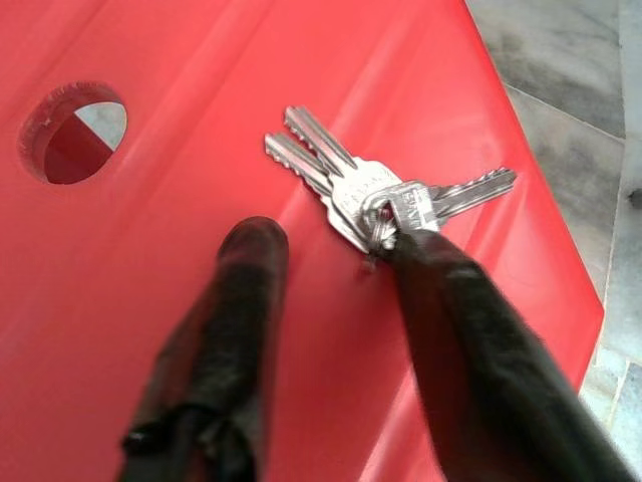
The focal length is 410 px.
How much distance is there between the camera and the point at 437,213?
111 mm

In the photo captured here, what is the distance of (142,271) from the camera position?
10.2 centimetres

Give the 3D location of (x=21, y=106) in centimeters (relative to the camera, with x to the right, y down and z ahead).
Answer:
(-8.2, -3.6, 11.2)

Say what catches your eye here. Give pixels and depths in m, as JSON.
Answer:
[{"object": "keys", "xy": [377, 196], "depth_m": 0.105}, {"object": "red stool", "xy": [151, 260], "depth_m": 0.103}]

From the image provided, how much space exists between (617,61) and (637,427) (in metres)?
0.551

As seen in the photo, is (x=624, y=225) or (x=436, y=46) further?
(x=624, y=225)

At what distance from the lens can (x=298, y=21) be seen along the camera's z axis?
0.119 meters

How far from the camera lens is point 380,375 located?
0.326ft

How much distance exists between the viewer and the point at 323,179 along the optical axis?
0.109 metres

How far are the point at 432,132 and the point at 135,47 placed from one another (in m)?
0.088

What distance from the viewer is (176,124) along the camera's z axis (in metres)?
0.110

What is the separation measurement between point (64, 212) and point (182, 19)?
6.3cm

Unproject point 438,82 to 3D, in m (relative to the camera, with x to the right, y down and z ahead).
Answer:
(0.036, -0.046, 0.122)

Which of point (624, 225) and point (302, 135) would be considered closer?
point (302, 135)

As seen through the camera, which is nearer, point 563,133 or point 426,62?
point 426,62

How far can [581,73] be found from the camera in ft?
2.125

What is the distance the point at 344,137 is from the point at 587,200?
24.34 inches

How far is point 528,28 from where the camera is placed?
2.190ft
